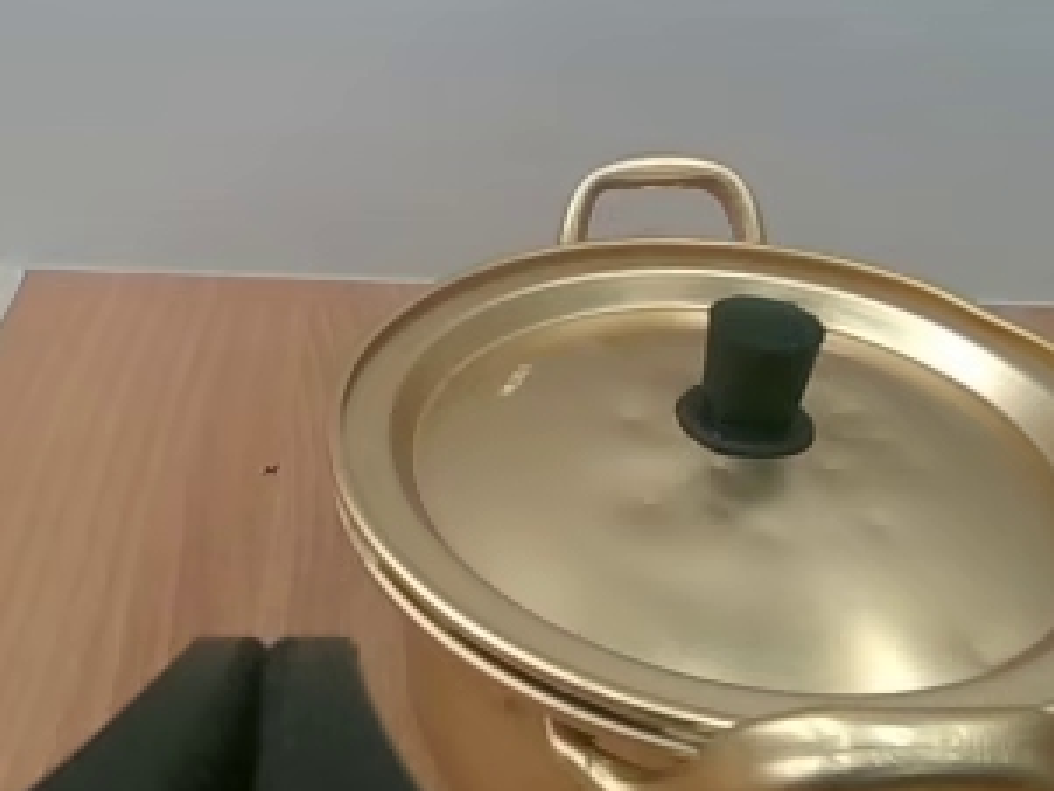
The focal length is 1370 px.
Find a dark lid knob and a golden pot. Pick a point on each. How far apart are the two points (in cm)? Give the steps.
Dark lid knob: pixel (761, 341), depth: about 26.0 cm
Golden pot: pixel (768, 551), depth: about 24.6 cm
Offset across the image: about 3.8 cm
Depth offset = 26.0 - 24.6 = 1.4 cm
Total distance = sqrt(offset across the image^2 + depth offset^2) = sqrt(3.8^2 + 1.4^2) = 4.0 cm
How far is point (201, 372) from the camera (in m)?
0.432
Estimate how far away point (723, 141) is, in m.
0.457
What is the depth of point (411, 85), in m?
0.450
